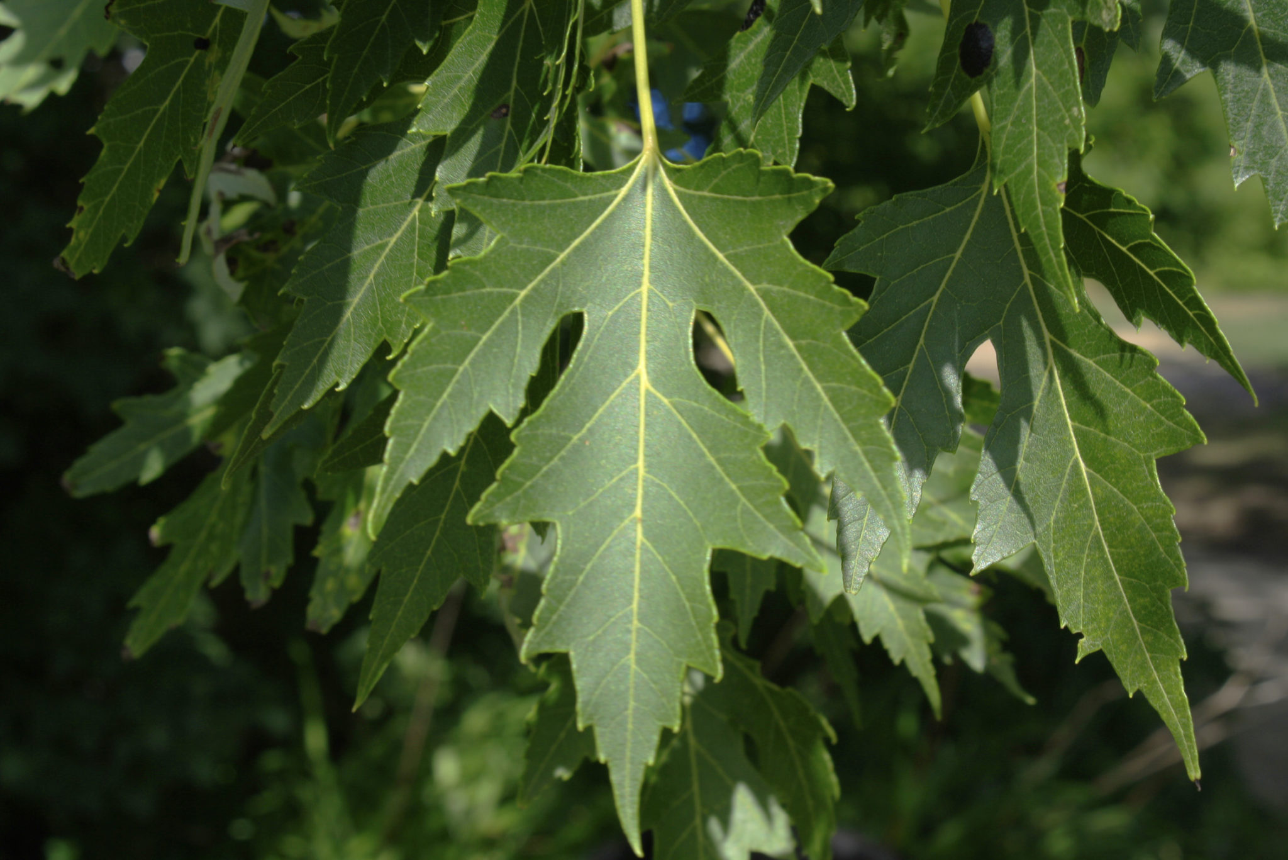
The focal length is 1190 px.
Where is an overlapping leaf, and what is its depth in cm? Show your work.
Location: (641, 406)
Edge pixels: (631, 835), (647, 153)
Size in the image = √((647 - 631)² + (835 - 153)²) = 682 px
Physical size ≈ 12.0 cm
Depth = focal length × physical size / size in the image = 1190 × 12.0 / 682 = 20.9 cm
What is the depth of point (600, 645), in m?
0.210
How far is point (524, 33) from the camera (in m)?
0.235
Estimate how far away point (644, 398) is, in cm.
21.4
